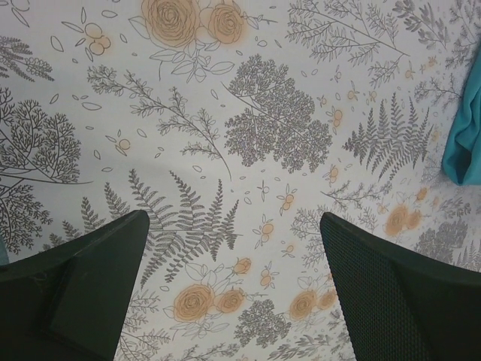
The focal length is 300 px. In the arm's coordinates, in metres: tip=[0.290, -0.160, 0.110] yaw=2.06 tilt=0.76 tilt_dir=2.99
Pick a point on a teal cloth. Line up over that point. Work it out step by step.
Teal cloth: at (461, 159)
Going straight down, the gripper lands at: (172, 175)
Error right in the image ≈ 0.409 m
Error up in the image ≈ -0.024 m (measured in the arm's xy plane; from this camera angle, the point appears above the landing spot)
Image right, in the arm's axes = (cos(yaw), sin(yaw)) = (cos(2.06), sin(2.06)) = (-0.470, 0.883)
Image up, in the arm's axes = (-sin(yaw), cos(yaw)) = (-0.883, -0.470)
Move = error right * image right + error up * image up = 0.409 * (-0.470, 0.883) + (-0.024) * (-0.883, -0.470) = (-0.171, 0.372) m
New position = tip + move = (0.290, -0.160) + (-0.171, 0.372) = (0.119, 0.212) m
Length of the move = sqrt((-0.171)^2 + 0.372^2) = 0.409 m
Lined up before moving (within 0.02 m)? 0.409 >= 0.02, so no
